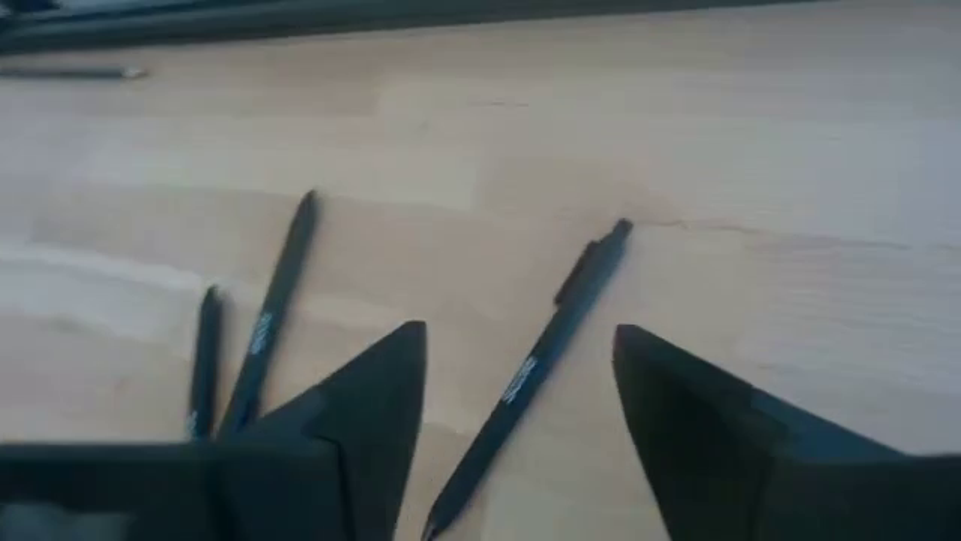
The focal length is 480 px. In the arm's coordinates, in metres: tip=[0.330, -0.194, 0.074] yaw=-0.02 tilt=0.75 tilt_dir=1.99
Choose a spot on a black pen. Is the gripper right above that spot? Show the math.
Black pen: at (529, 365)
Spot straight below the gripper: (590, 382)
Error right in the picture ≈ -0.023 m
Error up in the picture ≈ 0.006 m
Picture right, in the arm's axes = (cos(yaw), sin(yaw)) = (cos(-0.02), sin(-0.02)) = (1.000, -0.020)
Picture up, in the arm's axes = (-sin(yaw), cos(yaw)) = (0.020, 1.000)
Move = error right * picture right + error up * picture up = -0.023 * (1.000, -0.020) + 0.006 * (0.020, 1.000) = (-0.023, 0.006) m
Goal = tip + move = (0.330, -0.194) + (-0.023, 0.006) = (0.307, -0.188) m
Distance to move = sqrt((-0.023)^2 + 0.006^2) = 0.024 m
Lined up (within 0.02 m)? 0.024 >= 0.02, so no
